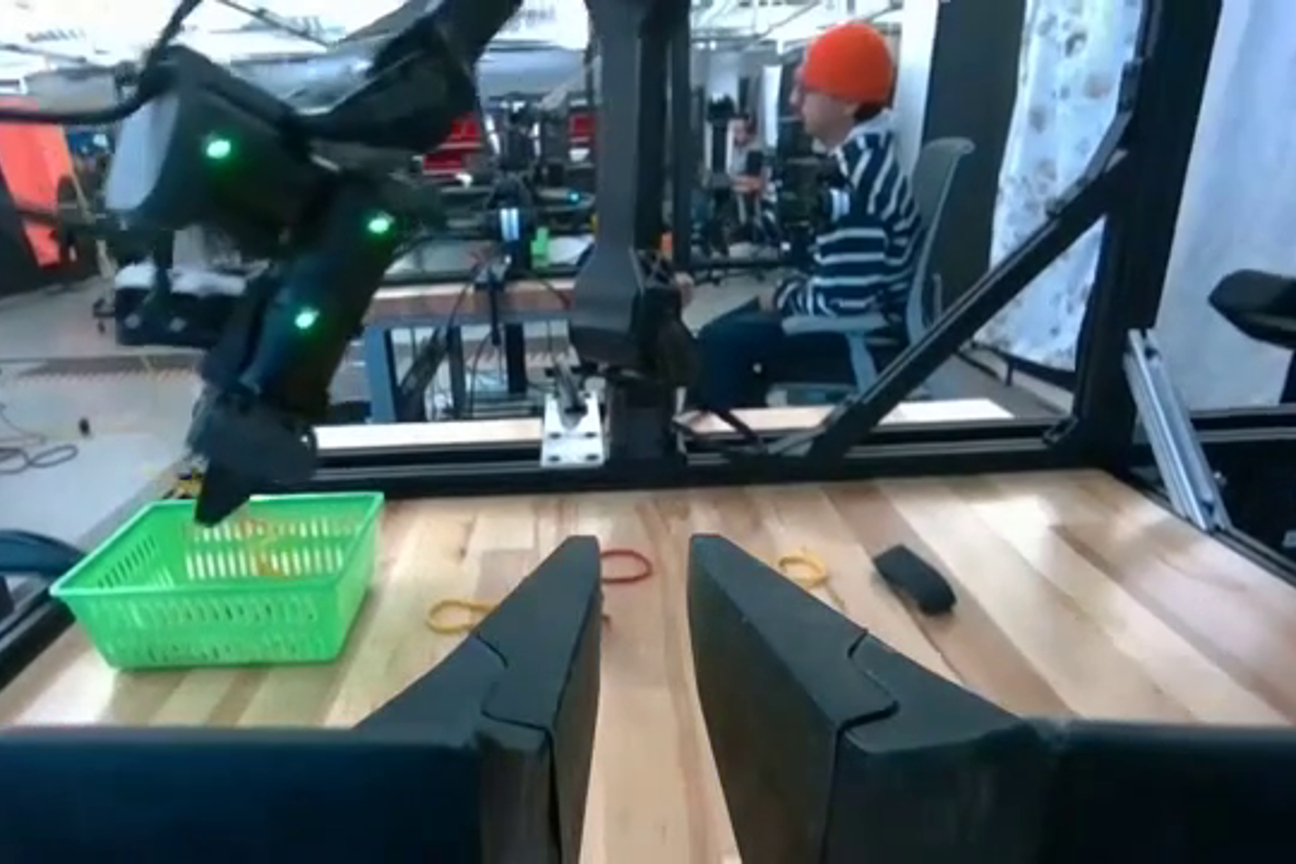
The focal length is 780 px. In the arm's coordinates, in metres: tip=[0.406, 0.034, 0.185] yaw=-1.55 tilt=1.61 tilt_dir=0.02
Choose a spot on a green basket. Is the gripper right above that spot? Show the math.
Green basket: pixel (236, 591)
Where the gripper would land: below the picture
Offset right in the picture ≈ -0.197 m
Offset up in the picture ≈ 0.257 m
Picture right, in the arm's axes = (cos(yaw), sin(yaw)) = (cos(-1.55), sin(-1.55)) = (0.021, -1.000)
Picture up, in the arm's axes = (-sin(yaw), cos(yaw)) = (1.000, 0.021)
Move = offset right × picture right + offset up × picture up = -0.197 × (0.021, -1.000) + 0.257 × (1.000, 0.021) = (0.253, 0.202) m
Goal = tip + move = (0.406, 0.034) + (0.253, 0.202) = (0.659, 0.236) m
Distance to move = √(0.253² + 0.202²) = 0.324 m
Lined up (within 0.02 m)? 0.324 ≥ 0.02, so no
